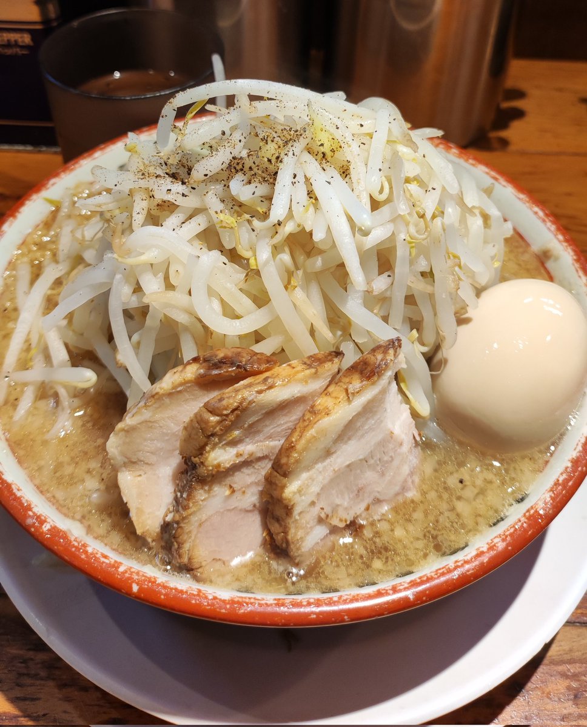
The sliced chashu pork near (344, 455): how wide?
1. 67 mm
2. 40 mm
Answer:
2.
The sliced chashu pork near (344, 455) — how long is it?
1. 164 mm
2. 110 mm
3. 73 mm
4. 49 mm
Answer:
3.
